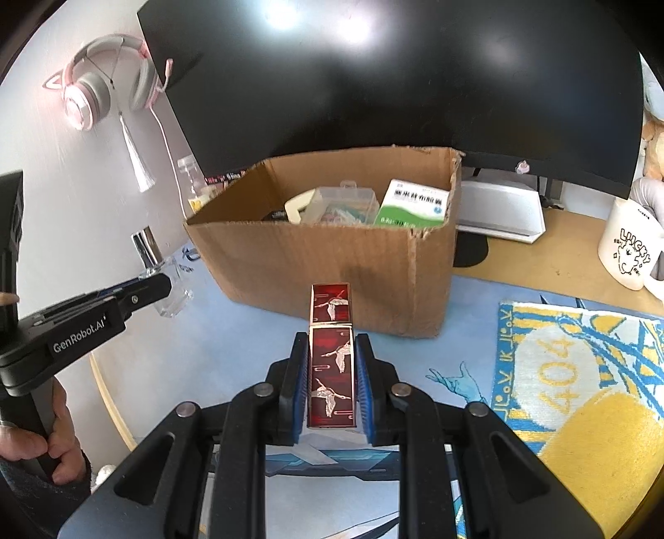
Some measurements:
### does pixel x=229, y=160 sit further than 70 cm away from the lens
no

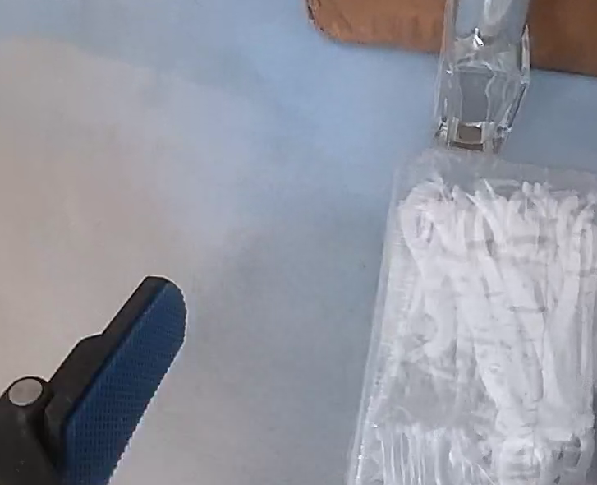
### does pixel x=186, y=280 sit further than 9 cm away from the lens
yes

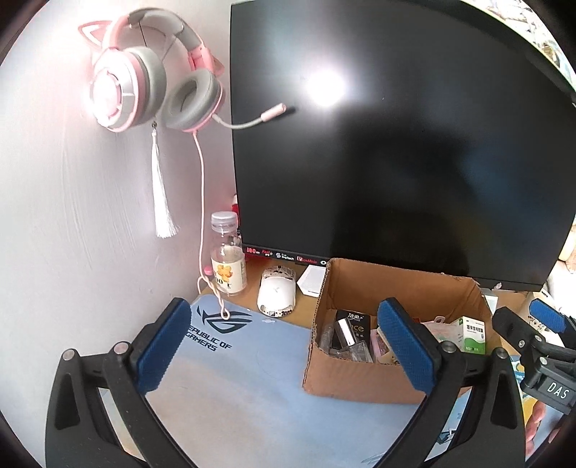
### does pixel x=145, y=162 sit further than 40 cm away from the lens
no

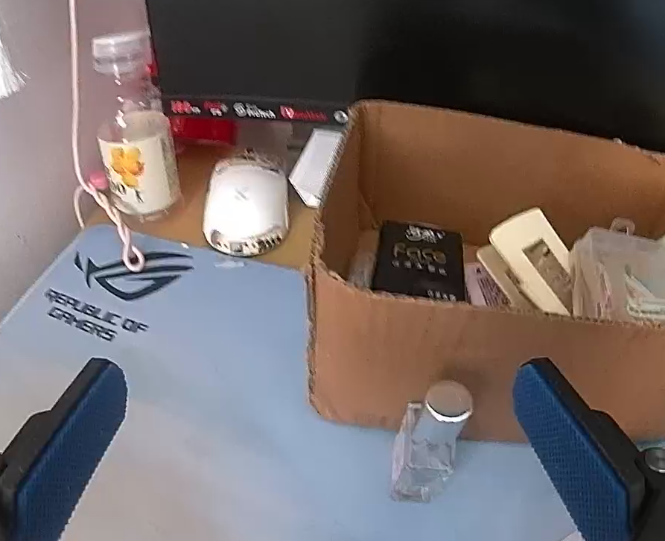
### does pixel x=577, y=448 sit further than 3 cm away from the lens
yes

